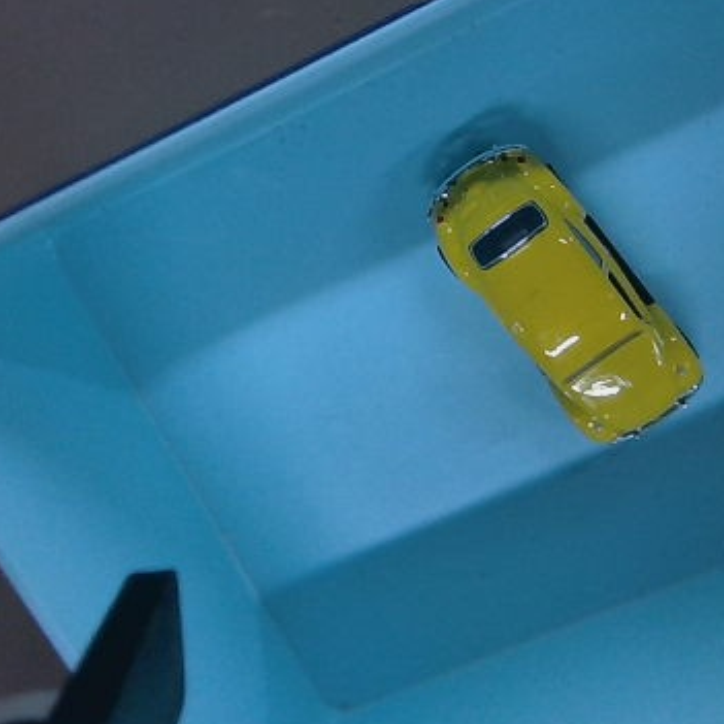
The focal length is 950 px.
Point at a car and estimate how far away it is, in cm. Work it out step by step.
Location: (520, 242)
Endpoints: (460, 168), (662, 416)
Apparent size = sqrt((662 - 460)^2 + (416 - 168)^2) = 320 px
Real size ≈ 10.7 cm
Distance = focal length * real size / apparent size = 950 * 10.7 / 320 = 31.8 cm
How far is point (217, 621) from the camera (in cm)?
34.5
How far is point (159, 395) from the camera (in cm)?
35.5
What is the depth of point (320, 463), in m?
0.357
